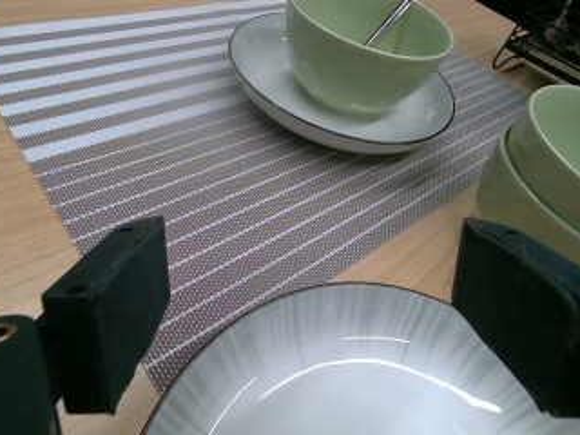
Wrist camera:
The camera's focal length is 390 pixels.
The camera's distance to the spot at (270, 415) comes out to 6 inches.
Comparing the spot at (234, 281) with the spot at (421, 22), the object at greater depth is the spot at (421, 22).
The spot at (421, 22) and the spot at (160, 410) sit about 13 inches from each other.
